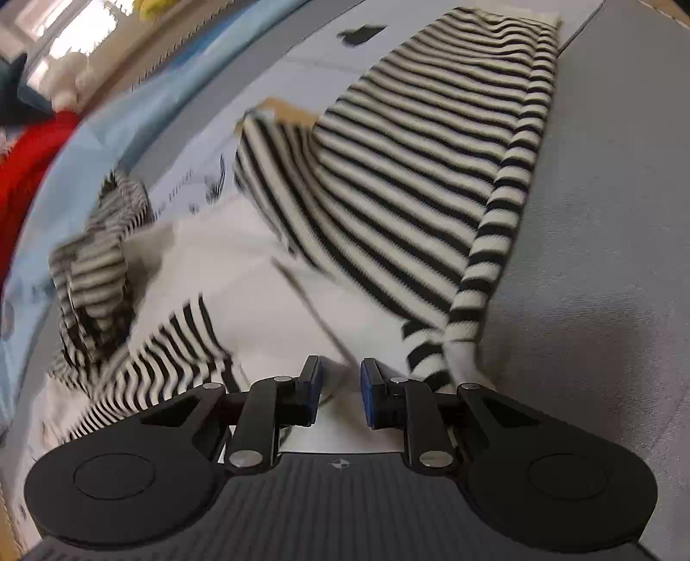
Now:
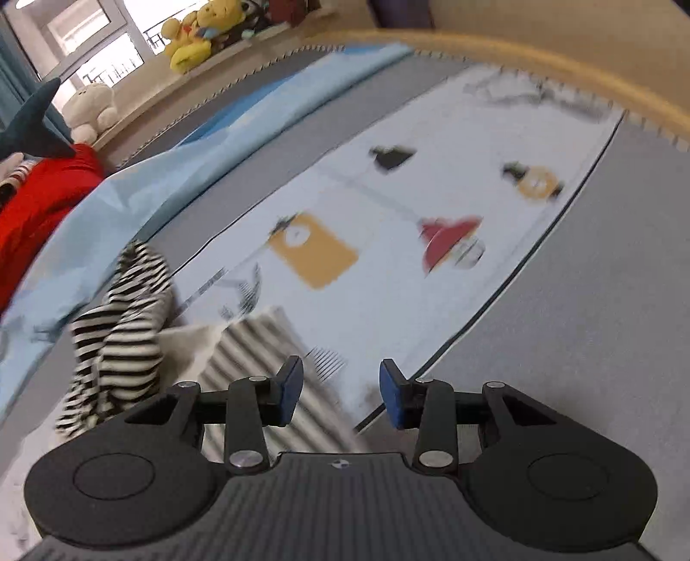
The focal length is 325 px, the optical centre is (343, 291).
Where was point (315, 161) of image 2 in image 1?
[283, 55]
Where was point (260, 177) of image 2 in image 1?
[230, 83]
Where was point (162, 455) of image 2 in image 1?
on the gripper
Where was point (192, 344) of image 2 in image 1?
[158, 244]
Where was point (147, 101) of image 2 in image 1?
[121, 54]
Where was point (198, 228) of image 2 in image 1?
[172, 144]
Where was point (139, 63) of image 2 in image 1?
[113, 27]
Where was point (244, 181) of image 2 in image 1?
[215, 91]
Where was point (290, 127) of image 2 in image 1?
[259, 37]
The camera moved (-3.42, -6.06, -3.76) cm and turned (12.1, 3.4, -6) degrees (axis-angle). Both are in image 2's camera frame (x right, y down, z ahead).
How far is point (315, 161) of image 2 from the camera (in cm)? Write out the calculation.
Match in image 1: (283, 55)
Lens distortion: too large to triangulate
Estimated depth ≈ 44.8 cm
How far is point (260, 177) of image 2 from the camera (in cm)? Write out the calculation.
Match in image 1: (230, 83)
Lens distortion: too large to triangulate
Estimated depth ≈ 47.3 cm
